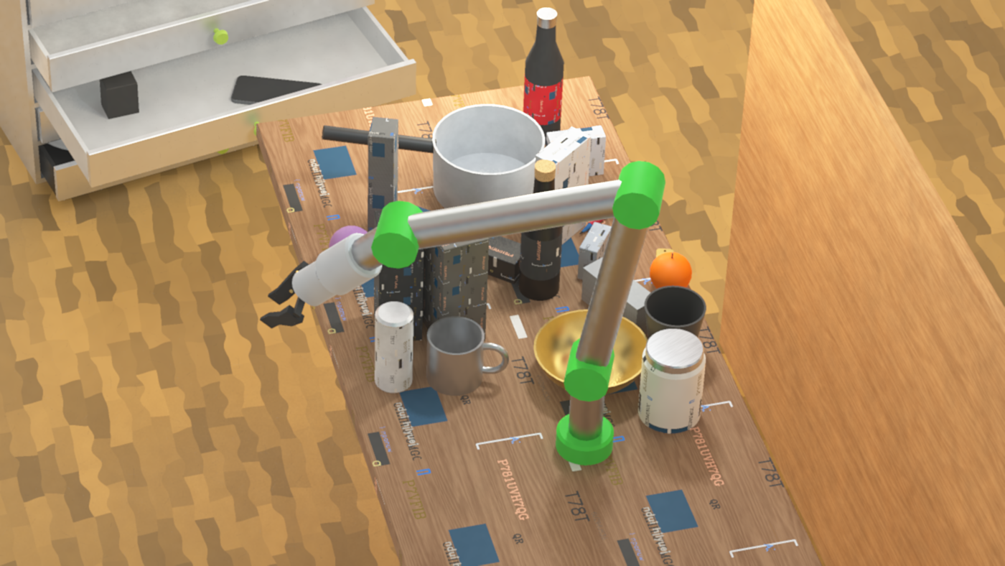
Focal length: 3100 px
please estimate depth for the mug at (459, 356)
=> 4.34 m
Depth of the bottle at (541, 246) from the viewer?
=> 4.48 m
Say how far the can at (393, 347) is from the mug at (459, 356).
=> 0.09 m
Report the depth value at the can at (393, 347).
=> 4.33 m
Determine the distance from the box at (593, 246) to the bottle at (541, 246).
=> 0.10 m
